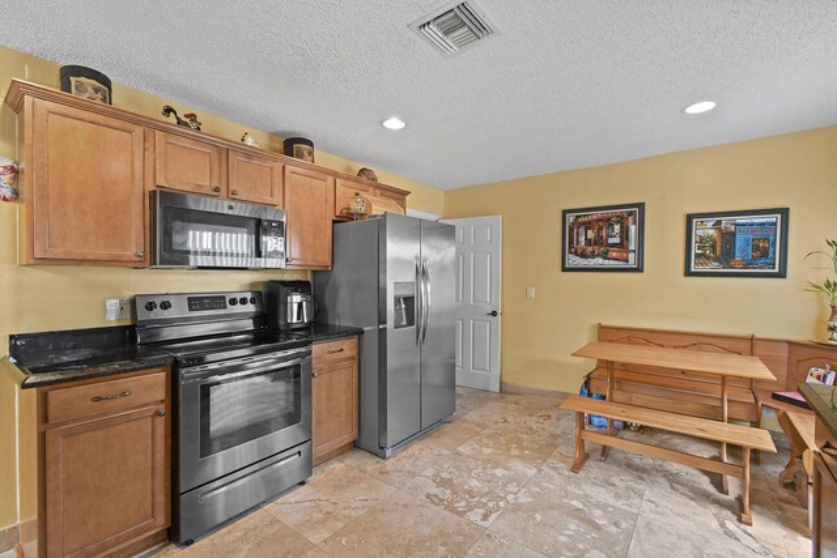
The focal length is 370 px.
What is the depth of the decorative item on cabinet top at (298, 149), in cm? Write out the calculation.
Endpoints: (282, 143), (314, 151)
Actual size: about 26.3 cm
Size in pixels = sqrt((314 - 282)^2 + (151 - 143)^2) = 33 px
Distance from the camera = focal length * actual size / size in pixels = 370 * 26.3 / 33 = 294.9 cm
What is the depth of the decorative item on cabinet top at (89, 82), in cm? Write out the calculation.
Endpoints: (59, 75), (112, 90)
Actual size: about 28.5 cm
Size in pixels = sqrt((112 - 59)^2 + (90 - 75)^2) = 55 px
Distance from the camera = focal length * actual size / size in pixels = 370 * 28.5 / 55 = 191.7 cm
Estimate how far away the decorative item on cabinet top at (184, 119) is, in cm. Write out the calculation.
Endpoints: (161, 111), (201, 124)
Actual size: about 26.3 cm
Size in pixels = sqrt((201 - 161)^2 + (124 - 111)^2) = 42 px
Distance from the camera = focal length * actual size / size in pixels = 370 * 26.3 / 42 = 231.7 cm
